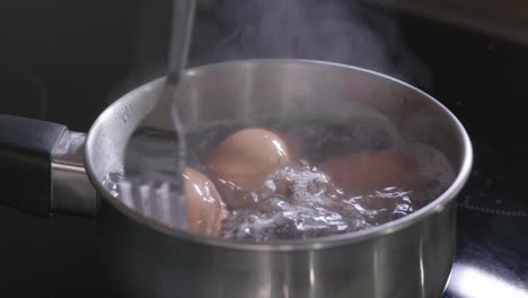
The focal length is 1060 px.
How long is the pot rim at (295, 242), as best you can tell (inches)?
6.7 inches.

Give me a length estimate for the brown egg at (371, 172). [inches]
2.2 inches.

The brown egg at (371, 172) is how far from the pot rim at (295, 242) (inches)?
6.3 inches.

